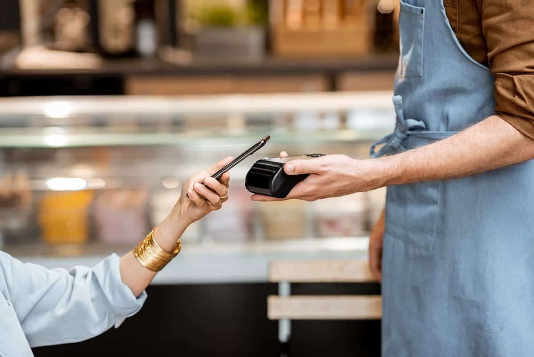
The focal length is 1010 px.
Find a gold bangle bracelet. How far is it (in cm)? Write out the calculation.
Location: (154, 253)
Edges: (133, 252), (177, 254)
Apparent size = sqrt((177 - 133)**2 + (254 - 252)**2) = 44 px
Physical size ~ 6.6 cm
Distance from the camera = focal length * physical size / apparent size = 1010 * 6.6 / 44 = 151.5 cm
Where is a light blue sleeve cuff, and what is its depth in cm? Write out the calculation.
Location: (117, 290)
Edges: (102, 260), (130, 316)
Apparent size = sqrt((130 - 102)**2 + (316 - 260)**2) = 63 px
Physical size ~ 9.3 cm
Distance from the camera = focal length * physical size / apparent size = 1010 * 9.3 / 63 = 149.1 cm
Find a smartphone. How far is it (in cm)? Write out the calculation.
Location: (240, 157)
Edges: (187, 196), (270, 136)
Apparent size = sqrt((270 - 187)**2 + (196 - 136)**2) = 102 px
Physical size ~ 14.4 cm
Distance from the camera = focal length * physical size / apparent size = 1010 * 14.4 / 102 = 142.6 cm
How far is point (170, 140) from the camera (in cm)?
205.7
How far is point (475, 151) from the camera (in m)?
1.41
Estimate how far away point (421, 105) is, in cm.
153.8
